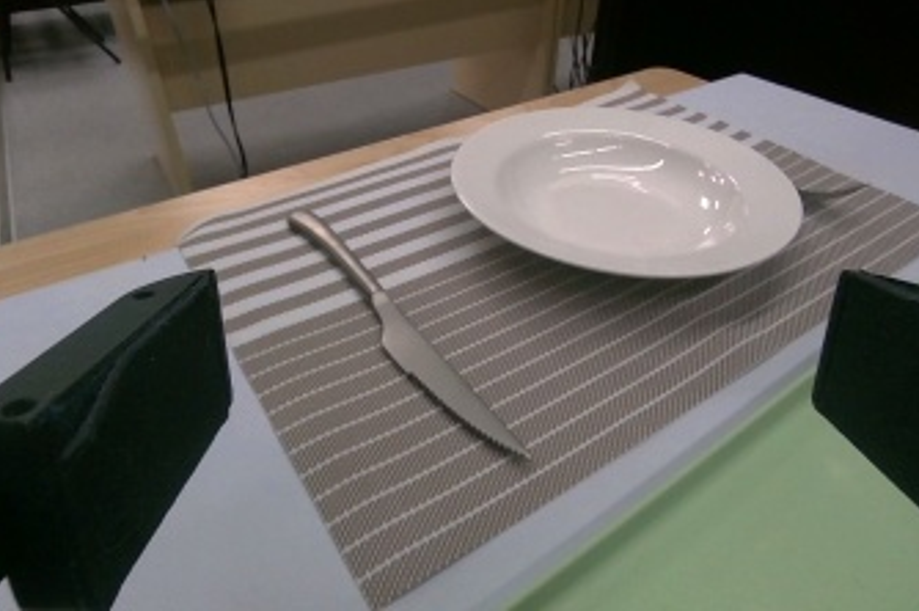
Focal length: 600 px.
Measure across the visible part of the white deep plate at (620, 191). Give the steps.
Physical size ≈ 20.4 cm
Edge pixels: (452, 168), (798, 217)
Apparent size = √((798 − 452)² + (217 − 168)²) = 349 px
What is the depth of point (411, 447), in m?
0.26
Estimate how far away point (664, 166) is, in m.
0.42
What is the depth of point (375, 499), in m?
0.24
